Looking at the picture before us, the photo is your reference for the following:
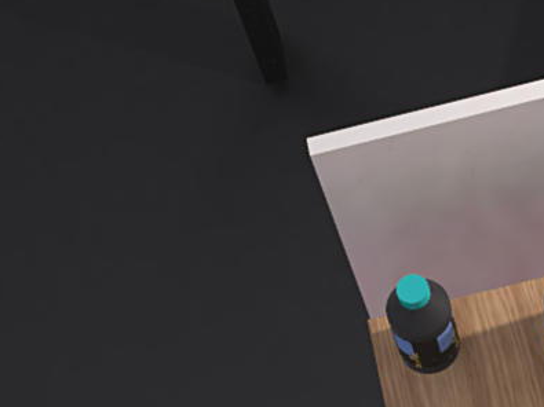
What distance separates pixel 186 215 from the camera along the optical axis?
2.603 metres

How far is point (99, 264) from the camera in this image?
2590 millimetres

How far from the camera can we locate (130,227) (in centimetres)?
261.6

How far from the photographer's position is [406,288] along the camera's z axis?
4.420ft

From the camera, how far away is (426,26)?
8.852 feet
